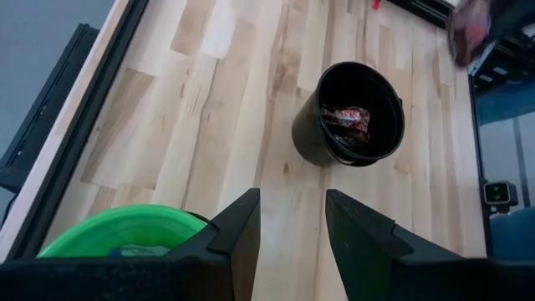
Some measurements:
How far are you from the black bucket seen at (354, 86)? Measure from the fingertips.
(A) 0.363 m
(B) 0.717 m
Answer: (A) 0.363 m
